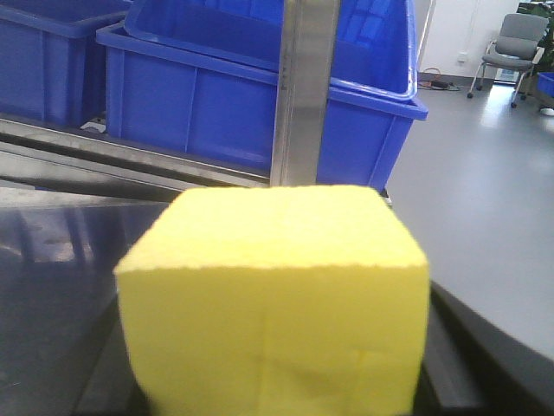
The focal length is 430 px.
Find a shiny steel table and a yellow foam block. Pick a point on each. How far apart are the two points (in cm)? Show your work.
Shiny steel table: pixel (53, 250), depth ≈ 47.9 cm
Yellow foam block: pixel (273, 295), depth ≈ 7.3 cm
Difference across the image ≈ 25.1 cm
Depth difference = 47.9 - 7.3 = 40.6 cm
Distance = sqrt(difference across the image^2 + depth difference^2) = sqrt(25.1^2 + 40.6^2) = 47.7 cm
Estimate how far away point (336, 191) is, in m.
0.105
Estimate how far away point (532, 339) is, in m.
1.569
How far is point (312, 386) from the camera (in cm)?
8.1
